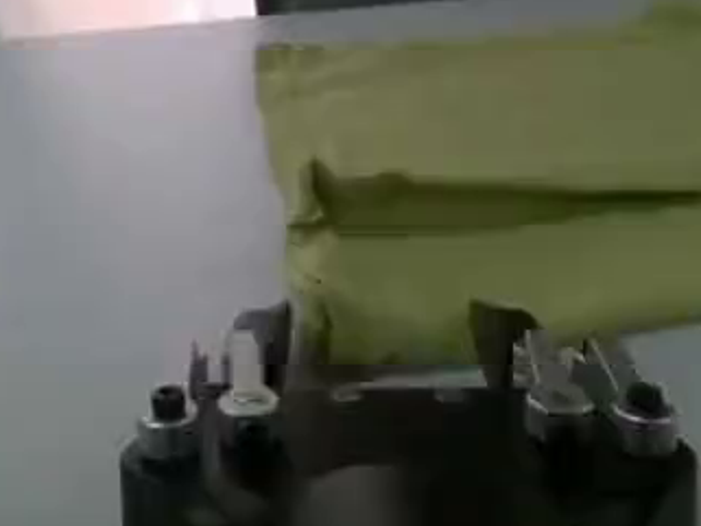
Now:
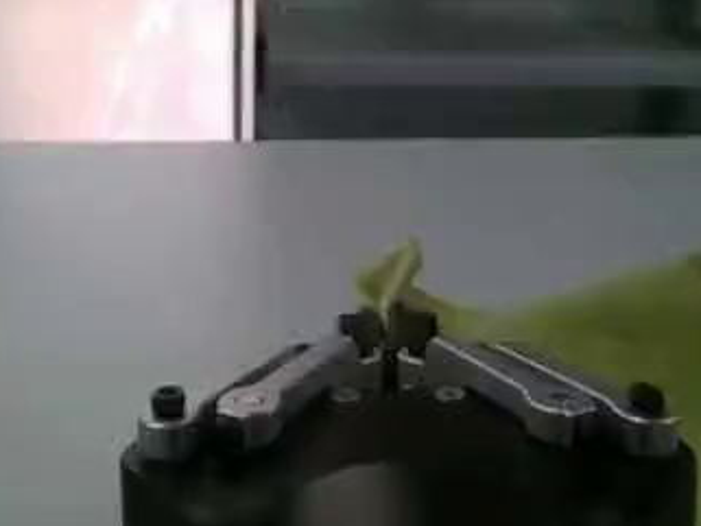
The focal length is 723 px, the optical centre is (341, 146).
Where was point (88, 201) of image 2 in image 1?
[19, 85]
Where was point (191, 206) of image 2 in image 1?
[117, 82]
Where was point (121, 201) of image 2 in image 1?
[51, 83]
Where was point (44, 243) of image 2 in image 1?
out of view
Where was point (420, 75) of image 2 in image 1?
out of view
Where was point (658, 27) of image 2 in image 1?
out of view
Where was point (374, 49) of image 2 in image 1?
out of view
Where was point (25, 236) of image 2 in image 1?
out of view
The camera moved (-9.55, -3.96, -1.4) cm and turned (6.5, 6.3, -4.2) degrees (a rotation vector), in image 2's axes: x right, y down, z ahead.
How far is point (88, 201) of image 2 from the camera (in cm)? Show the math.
In image 1: (19, 85)
Lens distortion: small
Without the rotation = (19, 85) rotated by (-6.5, -6.3, 4.2) degrees = (-77, 138)
Shift in x = -77 − 88 = -165 px
Pixels from centre = -77 − 341 = -418 px
Depth = (focal length × move right − pixels from centre × move ahead) / shift = (723 × (-9.55) − (-418) × (-1.4)) / (-165) = (-6904.65 − 585.2) / (-165) = -7489.85 / (-165) = 45.4 cm
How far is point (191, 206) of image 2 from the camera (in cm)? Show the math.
In image 1: (117, 82)
Lens distortion: small
Without the rotation = (117, 82) rotated by (-6.5, -6.3, 4.2) degrees = (30, 143)
Shift in x = 30 − 191 = -161 px
Pixels from centre = 30 − 341 = -311 px
Depth = (focal length × move right − pixels from centre × move ahead) / shift = (723 × (-9.55) − (-311) × (-1.4)) / (-161) = (-6904.65 − 435.4) / (-161) = -7340.05 / (-161) = 45.6 cm
